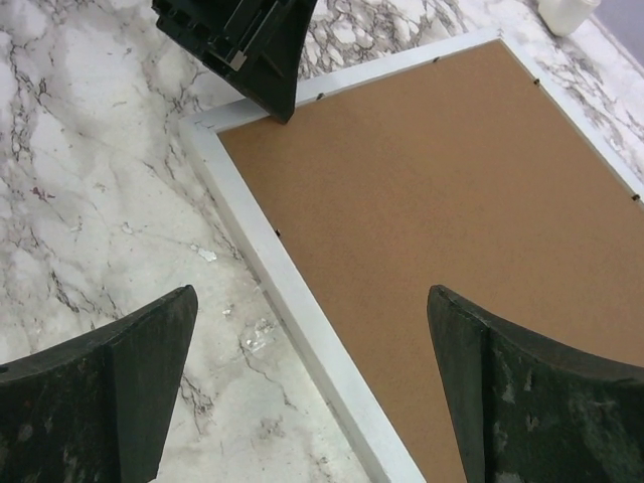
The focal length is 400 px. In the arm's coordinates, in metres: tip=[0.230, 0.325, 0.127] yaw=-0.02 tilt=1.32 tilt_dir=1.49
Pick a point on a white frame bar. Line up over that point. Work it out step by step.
White frame bar: pixel (385, 458)
Spot straight below the gripper: (274, 351)
Gap right in the picture: about 0.063 m
Gap up in the picture: about -0.061 m
Picture right, in the arm's axes = (cos(yaw), sin(yaw)) = (cos(-0.02), sin(-0.02)) = (1.000, -0.020)
Picture up, in the arm's axes = (-sin(yaw), cos(yaw)) = (0.020, 1.000)
Move = gap right * picture right + gap up * picture up = 0.063 * (1.000, -0.020) + (-0.061) * (0.020, 1.000) = (0.062, -0.062) m
Target = tip + move = (0.230, 0.325) + (0.062, -0.062) = (0.292, 0.263) m
Length of the move = sqrt(0.062^2 + (-0.062)^2) = 0.088 m
Lined up before moving (within 0.02 m)? 0.088 >= 0.02, so no
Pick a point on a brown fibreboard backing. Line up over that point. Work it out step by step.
Brown fibreboard backing: pixel (444, 173)
Spot straight below the gripper: (274, 351)
Gap right in the picture: about 0.125 m
Gap up in the picture: about 0.138 m
Picture right, in the arm's axes = (cos(yaw), sin(yaw)) = (cos(-0.02), sin(-0.02)) = (1.000, -0.020)
Picture up, in the arm's axes = (-sin(yaw), cos(yaw)) = (0.020, 1.000)
Move = gap right * picture right + gap up * picture up = 0.125 * (1.000, -0.020) + 0.138 * (0.020, 1.000) = (0.128, 0.136) m
Target = tip + move = (0.230, 0.325) + (0.128, 0.136) = (0.358, 0.461) m
Length of the move = sqrt(0.128^2 + 0.136^2) = 0.187 m
Lined up before moving (within 0.02 m)? 0.187 >= 0.02, so no
